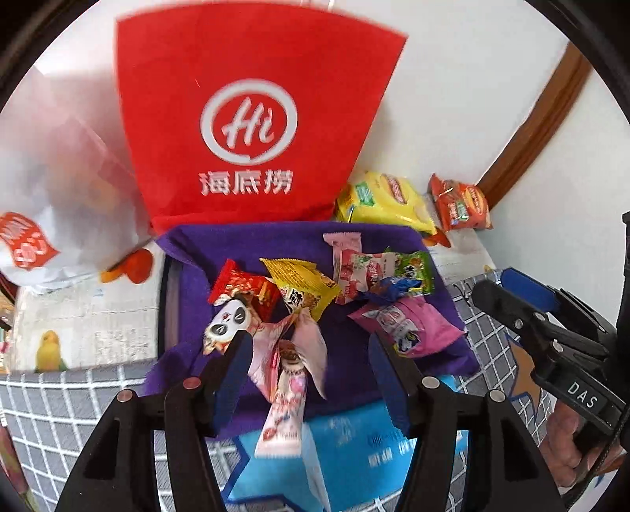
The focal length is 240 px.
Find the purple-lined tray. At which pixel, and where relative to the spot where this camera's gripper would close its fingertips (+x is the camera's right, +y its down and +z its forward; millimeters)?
(275, 240), offset (-40, -74, 153)

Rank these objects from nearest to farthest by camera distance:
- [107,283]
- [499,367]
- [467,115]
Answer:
[107,283] < [499,367] < [467,115]

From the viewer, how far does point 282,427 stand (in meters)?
0.145

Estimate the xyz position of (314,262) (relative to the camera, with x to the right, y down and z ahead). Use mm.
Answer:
(5, -14, 297)

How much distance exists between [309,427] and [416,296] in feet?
0.544

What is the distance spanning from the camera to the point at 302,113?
175mm

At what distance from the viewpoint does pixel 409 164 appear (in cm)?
40.0

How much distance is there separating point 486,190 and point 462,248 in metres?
0.230

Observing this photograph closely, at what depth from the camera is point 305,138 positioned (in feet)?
0.652

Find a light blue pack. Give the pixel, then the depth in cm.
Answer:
[354,449], 14.7 cm

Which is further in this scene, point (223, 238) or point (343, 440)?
point (223, 238)

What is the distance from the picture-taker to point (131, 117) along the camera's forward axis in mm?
124

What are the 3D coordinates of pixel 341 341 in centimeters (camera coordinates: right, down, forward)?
(3.4, 7.1, 24.8)

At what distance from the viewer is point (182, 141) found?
166 millimetres

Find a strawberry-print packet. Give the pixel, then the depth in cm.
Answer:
(366, 268), 26.7 cm

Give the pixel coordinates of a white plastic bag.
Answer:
[59, 197]

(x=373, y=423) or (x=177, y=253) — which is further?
(x=177, y=253)

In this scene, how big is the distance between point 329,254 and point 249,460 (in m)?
0.251

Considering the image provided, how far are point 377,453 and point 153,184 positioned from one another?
12.26 inches

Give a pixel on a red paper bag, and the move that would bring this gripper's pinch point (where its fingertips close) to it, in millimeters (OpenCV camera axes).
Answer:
(252, 130), offset (-50, -159, 49)

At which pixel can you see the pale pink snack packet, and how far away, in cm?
[291, 346], 19.3 cm

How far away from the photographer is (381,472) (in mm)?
139

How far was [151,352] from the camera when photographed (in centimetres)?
19.9
